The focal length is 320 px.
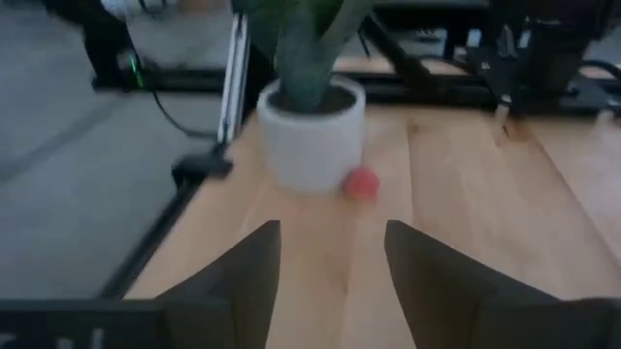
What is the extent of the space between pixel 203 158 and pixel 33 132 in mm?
2205

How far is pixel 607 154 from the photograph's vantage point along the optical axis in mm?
306

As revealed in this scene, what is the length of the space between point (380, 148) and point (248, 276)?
286 mm

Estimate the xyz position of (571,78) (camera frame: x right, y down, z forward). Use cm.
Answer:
(30.1, -11.1, 35.5)

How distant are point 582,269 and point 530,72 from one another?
255 mm

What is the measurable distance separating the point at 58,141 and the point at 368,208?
2133 millimetres

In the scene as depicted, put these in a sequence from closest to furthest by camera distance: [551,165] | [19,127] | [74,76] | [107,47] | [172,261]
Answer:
[172,261], [551,165], [107,47], [19,127], [74,76]

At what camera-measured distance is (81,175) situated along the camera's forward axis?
1.520m

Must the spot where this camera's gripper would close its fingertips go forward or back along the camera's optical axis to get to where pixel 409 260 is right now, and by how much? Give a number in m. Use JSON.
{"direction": "back", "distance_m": 0.023}

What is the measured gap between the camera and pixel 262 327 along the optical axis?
0.079m

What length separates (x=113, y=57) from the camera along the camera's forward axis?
18.29 inches

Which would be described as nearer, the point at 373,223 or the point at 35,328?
the point at 35,328

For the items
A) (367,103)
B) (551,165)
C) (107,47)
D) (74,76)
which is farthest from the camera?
(74,76)

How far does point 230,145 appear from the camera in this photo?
1.162ft

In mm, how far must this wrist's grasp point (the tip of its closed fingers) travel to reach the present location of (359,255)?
131

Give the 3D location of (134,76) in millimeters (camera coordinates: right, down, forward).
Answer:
(-266, -153, 479)

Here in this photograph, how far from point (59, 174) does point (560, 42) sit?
1917 millimetres

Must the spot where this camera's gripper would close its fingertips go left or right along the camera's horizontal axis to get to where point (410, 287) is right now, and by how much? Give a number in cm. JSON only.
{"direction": "right", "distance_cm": 1.8}

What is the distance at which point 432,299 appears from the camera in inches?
2.97

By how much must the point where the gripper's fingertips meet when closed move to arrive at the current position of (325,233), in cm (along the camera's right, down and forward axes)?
(0.3, 2.7, 13.9)

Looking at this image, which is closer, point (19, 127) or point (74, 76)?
point (19, 127)

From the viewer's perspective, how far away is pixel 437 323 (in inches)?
2.89

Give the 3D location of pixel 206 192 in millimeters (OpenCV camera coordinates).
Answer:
(-95, 16, 294)

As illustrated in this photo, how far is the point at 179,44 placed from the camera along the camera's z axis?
2677mm

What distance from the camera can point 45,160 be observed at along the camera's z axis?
1.628m

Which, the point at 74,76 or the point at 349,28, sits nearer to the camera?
the point at 349,28

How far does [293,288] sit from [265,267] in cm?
14.4
